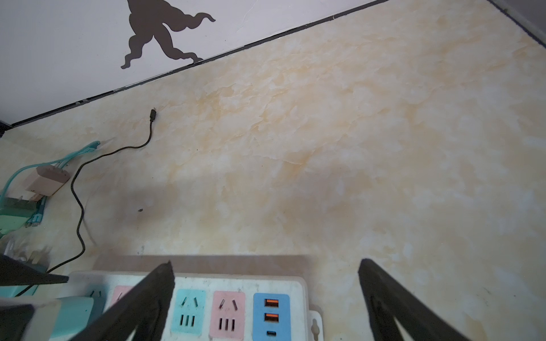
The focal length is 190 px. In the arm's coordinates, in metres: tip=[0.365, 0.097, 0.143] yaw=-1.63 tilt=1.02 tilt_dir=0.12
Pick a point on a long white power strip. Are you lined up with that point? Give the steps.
Long white power strip: at (222, 307)
Spot straight below the gripper: (294, 275)
Error right in the picture ≈ -0.070 m
Error up in the picture ≈ -0.024 m
Picture right, in the arm's axes = (cos(yaw), sin(yaw)) = (cos(-1.63), sin(-1.63)) = (-0.059, -0.998)
Picture up, in the arm's axes = (-sin(yaw), cos(yaw)) = (0.998, -0.059)
Move = error right · picture right + error up · picture up = -0.070 · (-0.059, -0.998) + (-0.024) · (0.998, -0.059) = (-0.020, 0.071) m
Target = tip + move = (0.365, 0.097) + (-0.020, 0.071) = (0.345, 0.168) m
Length of the move = √((-0.020)² + 0.071²) = 0.074 m
Lined up (within 0.02 m)? 0.074 ≥ 0.02, so no
